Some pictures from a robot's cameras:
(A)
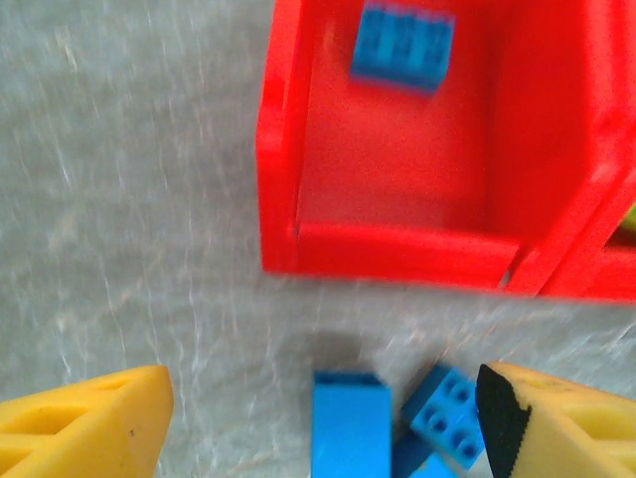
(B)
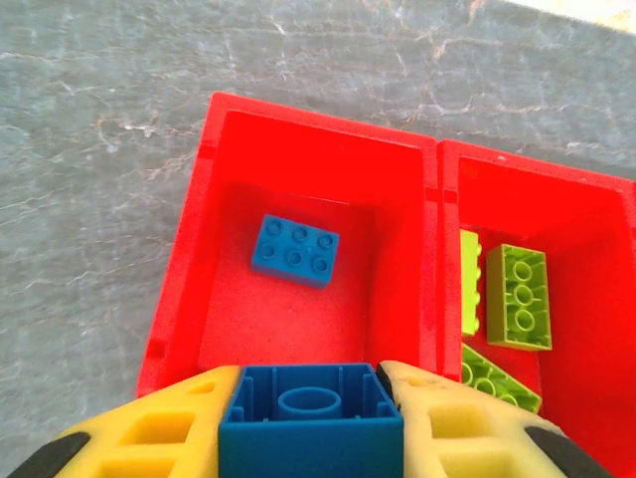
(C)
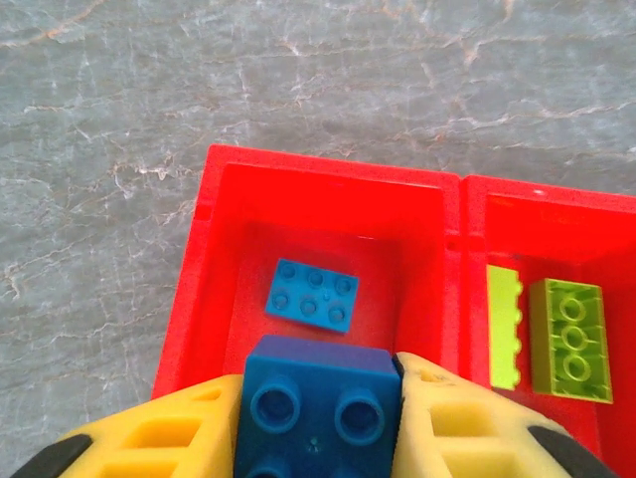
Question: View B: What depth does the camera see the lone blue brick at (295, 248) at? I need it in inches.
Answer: That's 9.2 in.

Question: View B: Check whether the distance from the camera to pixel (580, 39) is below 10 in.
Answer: no

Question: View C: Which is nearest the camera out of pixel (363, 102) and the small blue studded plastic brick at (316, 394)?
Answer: The small blue studded plastic brick at (316, 394), by the look of it.

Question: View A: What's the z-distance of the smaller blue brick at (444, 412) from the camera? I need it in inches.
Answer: 6.7 in from the camera.

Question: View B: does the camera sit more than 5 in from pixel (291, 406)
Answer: no

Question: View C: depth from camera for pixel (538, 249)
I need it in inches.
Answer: It's roughly 9.1 in from the lens.

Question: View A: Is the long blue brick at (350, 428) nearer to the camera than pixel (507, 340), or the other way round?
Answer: The long blue brick at (350, 428) is closer to the camera.

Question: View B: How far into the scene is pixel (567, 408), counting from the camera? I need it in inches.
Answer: 8.7 in or so.

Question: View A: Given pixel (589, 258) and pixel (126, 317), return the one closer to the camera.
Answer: It looks like pixel (589, 258) is nearer.

